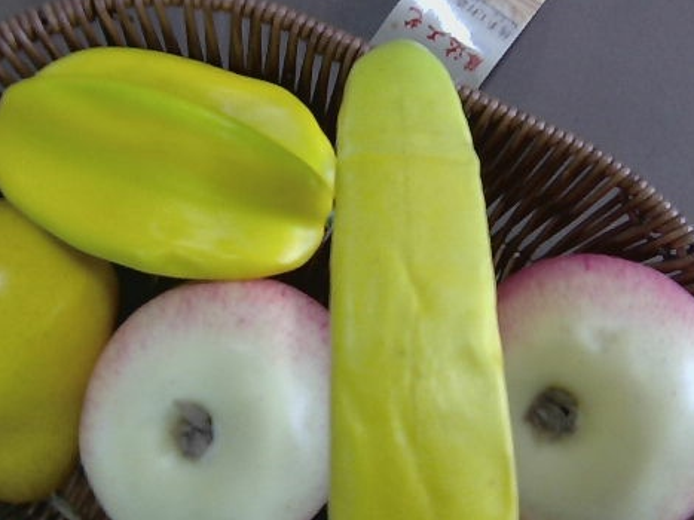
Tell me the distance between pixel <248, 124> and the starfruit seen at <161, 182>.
about 3 cm
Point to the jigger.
no jigger in view
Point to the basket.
<621, 220>
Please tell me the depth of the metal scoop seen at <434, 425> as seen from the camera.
no metal scoop visible
